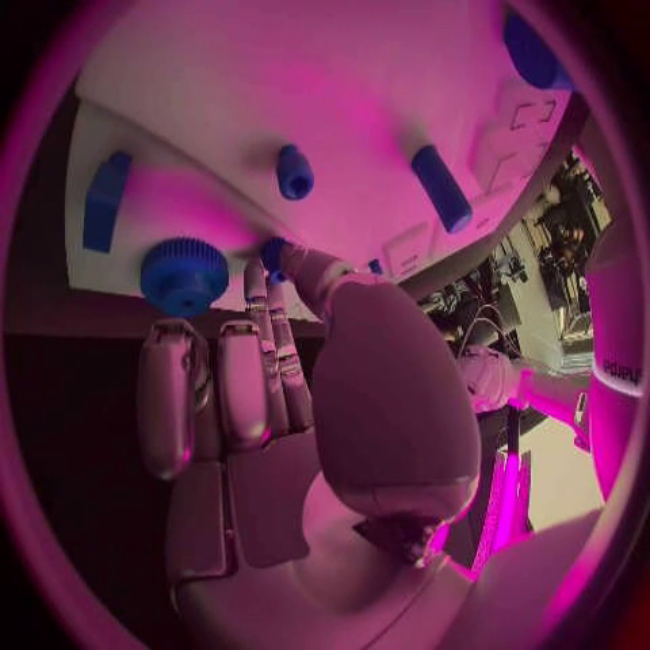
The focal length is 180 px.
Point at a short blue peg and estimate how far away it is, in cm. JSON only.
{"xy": [293, 171], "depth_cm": 5.4}
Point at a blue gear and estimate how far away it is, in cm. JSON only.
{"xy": [183, 275], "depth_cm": 9.0}
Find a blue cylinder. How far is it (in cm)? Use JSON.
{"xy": [443, 187], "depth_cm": 6.7}
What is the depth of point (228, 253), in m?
0.113
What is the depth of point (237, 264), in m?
0.127
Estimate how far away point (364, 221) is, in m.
0.124
